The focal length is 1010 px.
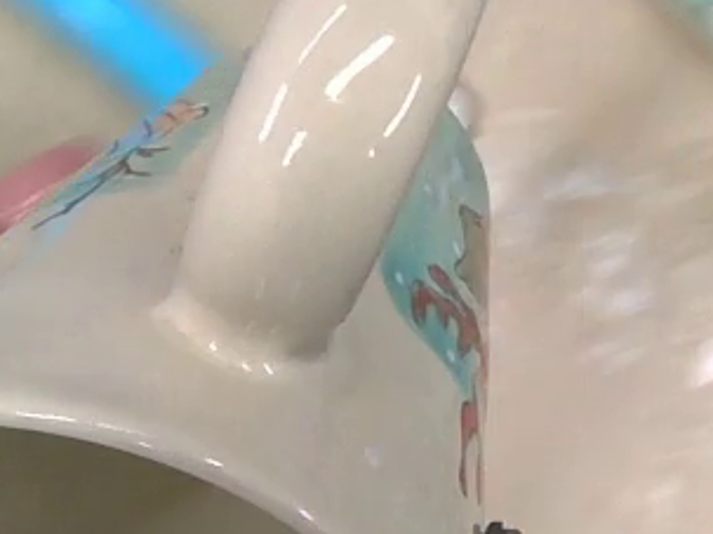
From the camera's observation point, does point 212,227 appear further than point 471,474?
No

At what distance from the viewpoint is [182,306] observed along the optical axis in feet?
0.34

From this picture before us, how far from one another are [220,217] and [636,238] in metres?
0.38

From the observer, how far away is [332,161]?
93 millimetres

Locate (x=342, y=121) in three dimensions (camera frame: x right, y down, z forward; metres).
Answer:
(-0.001, -0.013, 0.092)

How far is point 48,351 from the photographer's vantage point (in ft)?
0.34

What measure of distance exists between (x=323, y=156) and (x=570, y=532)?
1.246 ft

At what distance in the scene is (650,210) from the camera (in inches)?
17.85

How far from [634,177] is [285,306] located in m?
0.38

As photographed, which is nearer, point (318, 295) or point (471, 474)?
point (318, 295)

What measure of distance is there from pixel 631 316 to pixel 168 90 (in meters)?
0.22

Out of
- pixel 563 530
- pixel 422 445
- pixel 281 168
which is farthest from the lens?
pixel 563 530

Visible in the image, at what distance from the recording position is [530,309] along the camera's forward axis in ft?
1.46

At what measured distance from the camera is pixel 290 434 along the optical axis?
0.10m

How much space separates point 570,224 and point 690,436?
0.366ft

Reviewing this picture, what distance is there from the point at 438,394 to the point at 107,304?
0.04m

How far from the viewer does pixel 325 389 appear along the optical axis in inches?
4.21

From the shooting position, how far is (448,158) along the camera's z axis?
0.19 meters

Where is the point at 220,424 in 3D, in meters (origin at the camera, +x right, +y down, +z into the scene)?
(-0.013, 0.015, 0.097)

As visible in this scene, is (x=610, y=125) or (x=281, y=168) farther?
(x=610, y=125)

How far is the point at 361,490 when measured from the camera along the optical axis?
0.10 m

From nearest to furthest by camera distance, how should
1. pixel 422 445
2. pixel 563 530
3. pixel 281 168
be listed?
pixel 281 168 < pixel 422 445 < pixel 563 530

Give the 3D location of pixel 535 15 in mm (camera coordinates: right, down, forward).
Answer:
(81, -112, 459)
